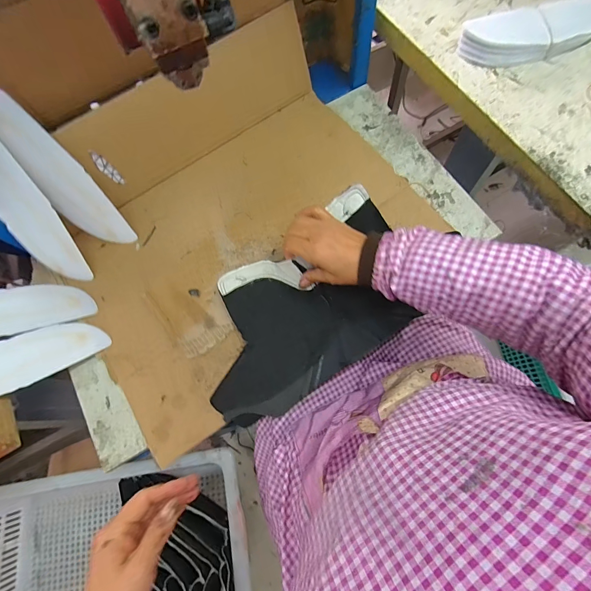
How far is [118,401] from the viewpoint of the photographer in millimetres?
454

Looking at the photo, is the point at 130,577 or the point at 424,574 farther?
the point at 130,577

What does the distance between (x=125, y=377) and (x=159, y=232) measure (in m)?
0.226

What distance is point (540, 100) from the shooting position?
18.85 inches

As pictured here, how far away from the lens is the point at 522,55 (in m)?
0.479

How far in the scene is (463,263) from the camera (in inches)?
12.84

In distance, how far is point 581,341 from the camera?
0.268 m

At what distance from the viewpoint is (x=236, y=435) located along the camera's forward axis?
1.055 m

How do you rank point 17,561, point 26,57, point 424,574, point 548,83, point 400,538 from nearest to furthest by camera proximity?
point 424,574, point 400,538, point 26,57, point 548,83, point 17,561

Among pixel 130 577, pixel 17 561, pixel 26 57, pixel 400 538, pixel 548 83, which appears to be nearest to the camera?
pixel 400 538

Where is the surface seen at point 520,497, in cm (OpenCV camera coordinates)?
(12.7, 11.4, 17.8)

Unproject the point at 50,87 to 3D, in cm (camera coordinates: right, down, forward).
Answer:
(-32.8, -27.7, 44.4)

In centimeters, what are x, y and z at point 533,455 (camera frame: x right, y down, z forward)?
(14.5, 9.7, 19.2)

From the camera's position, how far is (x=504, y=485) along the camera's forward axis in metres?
0.190

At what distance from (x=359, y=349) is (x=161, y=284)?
0.307 metres

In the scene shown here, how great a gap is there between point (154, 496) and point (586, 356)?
416 mm

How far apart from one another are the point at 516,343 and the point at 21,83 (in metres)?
0.663

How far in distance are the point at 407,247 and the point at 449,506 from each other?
246 mm

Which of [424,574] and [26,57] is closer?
[424,574]

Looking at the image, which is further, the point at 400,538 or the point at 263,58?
the point at 263,58

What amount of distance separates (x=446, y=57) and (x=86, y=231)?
24.99 inches

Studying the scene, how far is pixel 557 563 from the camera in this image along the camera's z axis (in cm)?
14.5

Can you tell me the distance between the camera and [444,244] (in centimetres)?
34.4
